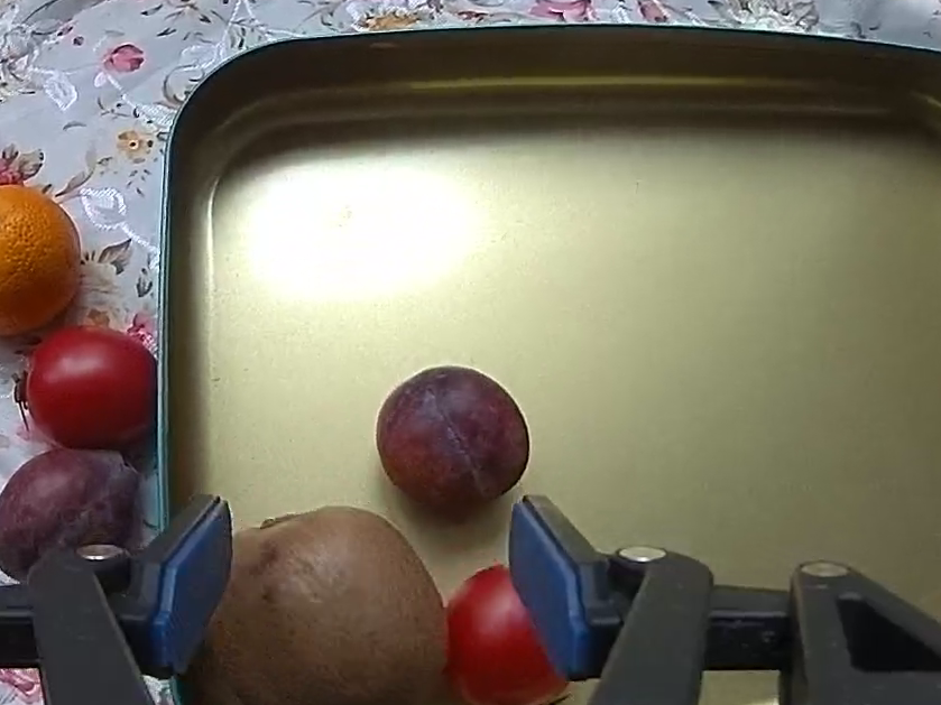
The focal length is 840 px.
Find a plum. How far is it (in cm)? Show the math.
Location: (452, 442)
Edge pixels: (410, 378), (493, 501)
Apparent size = √((493 − 410)² + (501 − 378)²) = 148 px
True size ≈ 3.6 cm
Distance from the camera = focal length × true size / apparent size = 840 × 3.6 / 148 = 20.4 cm
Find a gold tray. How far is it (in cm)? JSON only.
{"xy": [704, 117], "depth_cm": 26.6}
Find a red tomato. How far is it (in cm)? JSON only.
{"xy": [496, 654], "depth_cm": 17.8}
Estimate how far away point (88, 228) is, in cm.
24.7
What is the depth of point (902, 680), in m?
0.062
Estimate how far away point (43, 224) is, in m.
0.215
